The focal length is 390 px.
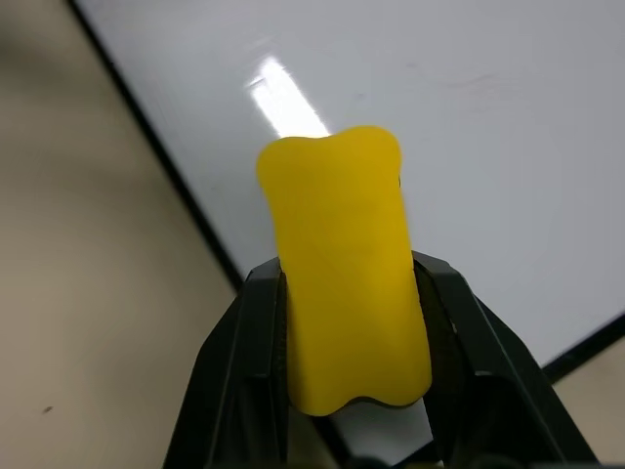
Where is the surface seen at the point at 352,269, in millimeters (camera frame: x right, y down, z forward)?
(10, 8, 84)

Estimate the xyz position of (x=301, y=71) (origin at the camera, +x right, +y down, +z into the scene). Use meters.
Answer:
(-0.002, -0.052, 0.124)

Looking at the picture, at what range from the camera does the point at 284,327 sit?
78mm

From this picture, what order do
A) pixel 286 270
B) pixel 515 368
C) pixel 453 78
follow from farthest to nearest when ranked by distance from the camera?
1. pixel 453 78
2. pixel 286 270
3. pixel 515 368

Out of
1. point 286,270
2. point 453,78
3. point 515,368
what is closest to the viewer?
point 515,368

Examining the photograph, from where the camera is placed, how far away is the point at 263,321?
69 mm

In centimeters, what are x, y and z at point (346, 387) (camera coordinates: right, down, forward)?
(0.8, 3.1, 7.8)

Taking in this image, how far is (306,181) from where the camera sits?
0.301 ft

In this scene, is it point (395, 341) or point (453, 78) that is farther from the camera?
point (453, 78)

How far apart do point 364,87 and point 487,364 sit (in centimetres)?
9.0

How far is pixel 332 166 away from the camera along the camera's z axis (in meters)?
0.09

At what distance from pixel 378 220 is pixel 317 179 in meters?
0.02

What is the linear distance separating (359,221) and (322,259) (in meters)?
0.01

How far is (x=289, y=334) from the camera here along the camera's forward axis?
8.1 centimetres

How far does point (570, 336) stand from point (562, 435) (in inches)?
1.98

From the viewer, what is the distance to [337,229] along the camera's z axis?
0.09m

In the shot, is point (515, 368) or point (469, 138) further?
point (469, 138)

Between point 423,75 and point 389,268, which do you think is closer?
point 389,268

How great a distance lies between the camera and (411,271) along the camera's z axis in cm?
8.4

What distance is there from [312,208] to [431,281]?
31 millimetres

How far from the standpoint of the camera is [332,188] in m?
0.09

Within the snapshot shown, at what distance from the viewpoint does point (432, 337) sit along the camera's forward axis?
3.00 inches

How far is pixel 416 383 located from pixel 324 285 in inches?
1.05
